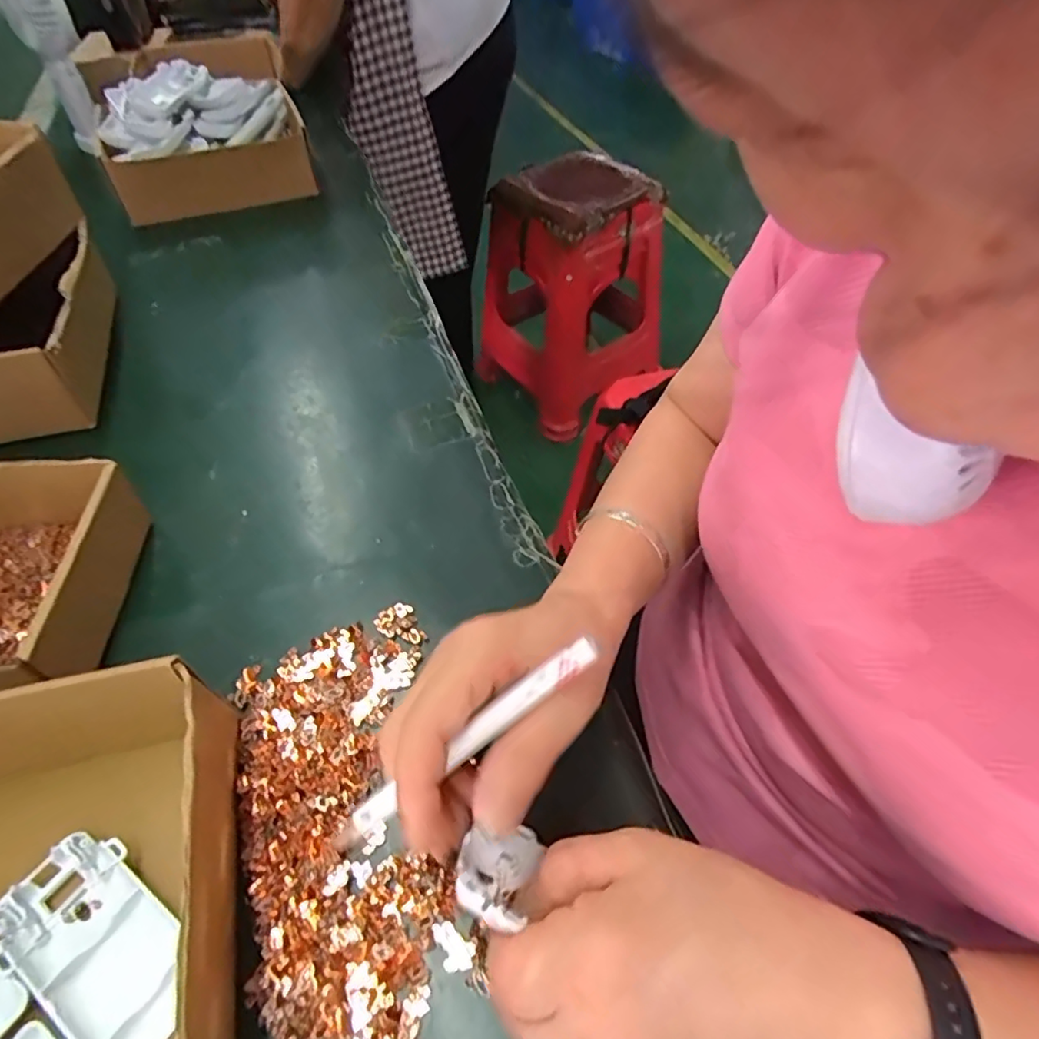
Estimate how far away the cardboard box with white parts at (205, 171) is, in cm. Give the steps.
Edge pixels: (100, 155), (311, 155)
Real size ~ 23.2 cm
Size in the image = 311 - 100 = 211 px
Focal length ~ 580 px
Distance = focal length * real size / size in the image = 580 * 23.2 / 211 = 63.8 cm
